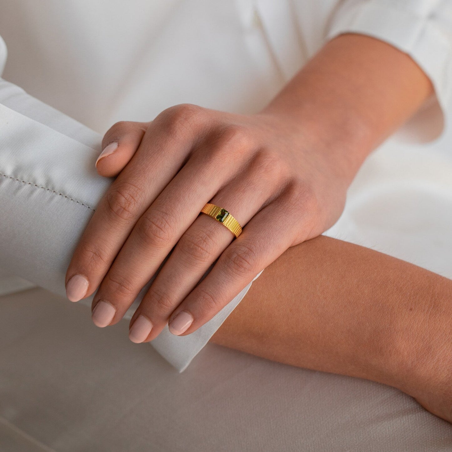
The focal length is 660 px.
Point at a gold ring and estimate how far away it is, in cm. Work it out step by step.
Location: (223, 218)
Opposite edges: (205, 205), (241, 232)
Span in the image = √((241 − 205)² + (232 − 205)²) = 45 px
Physical span ≈ 1.9 cm
Distance = focal length × physical span ÷ span in the image = 660 × 1.9 ÷ 45 = 27.9 cm
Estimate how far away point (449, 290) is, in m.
0.29
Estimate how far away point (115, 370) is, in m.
0.33
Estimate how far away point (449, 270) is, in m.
0.36
